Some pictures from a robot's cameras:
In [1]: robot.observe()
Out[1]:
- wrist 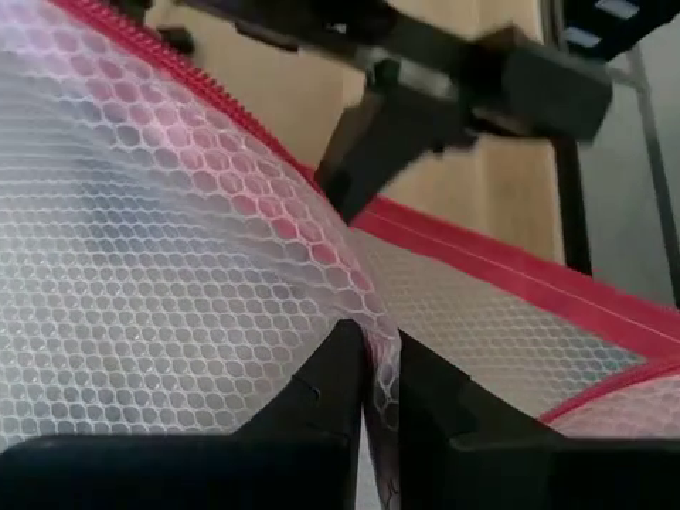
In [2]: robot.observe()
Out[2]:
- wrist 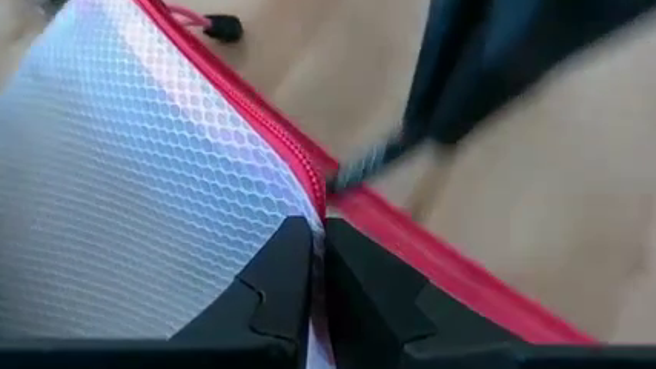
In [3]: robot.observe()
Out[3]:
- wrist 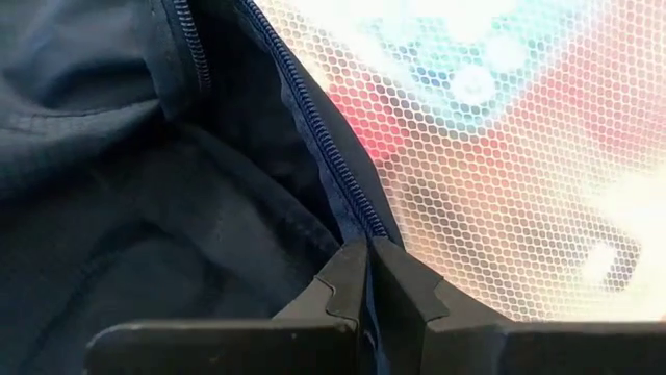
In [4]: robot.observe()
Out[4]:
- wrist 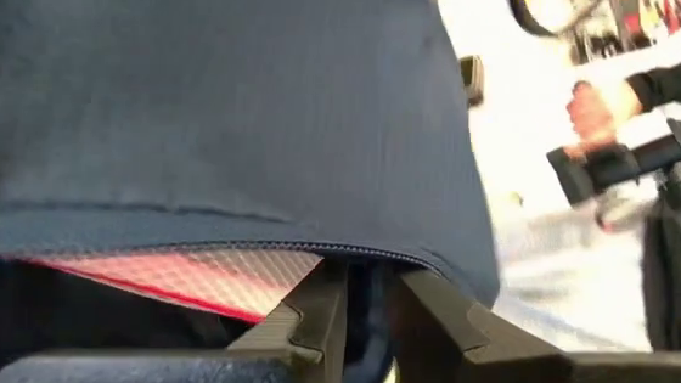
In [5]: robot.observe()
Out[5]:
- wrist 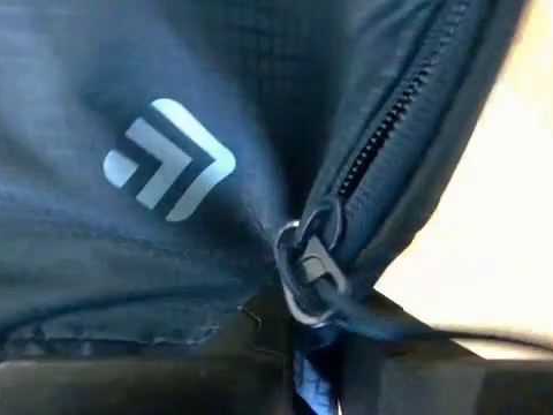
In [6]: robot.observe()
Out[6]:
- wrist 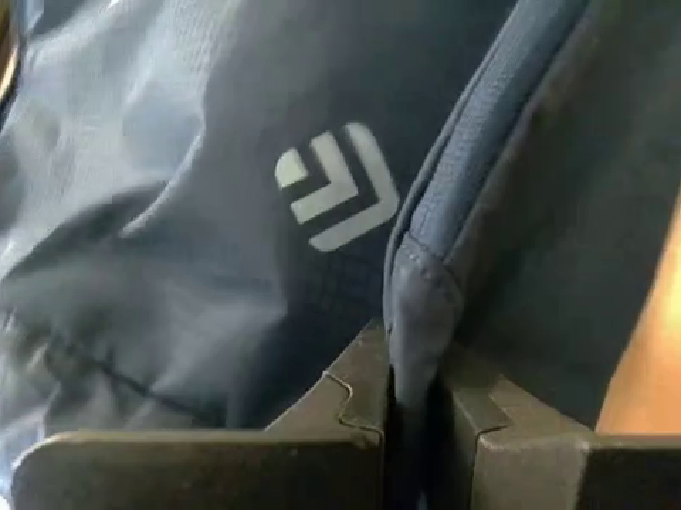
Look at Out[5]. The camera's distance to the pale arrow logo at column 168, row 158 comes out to fourteen centimetres.
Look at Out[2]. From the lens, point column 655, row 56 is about twenty-eight centimetres away.
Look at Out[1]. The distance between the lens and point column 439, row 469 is six centimetres.
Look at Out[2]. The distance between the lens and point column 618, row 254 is twenty-four centimetres.
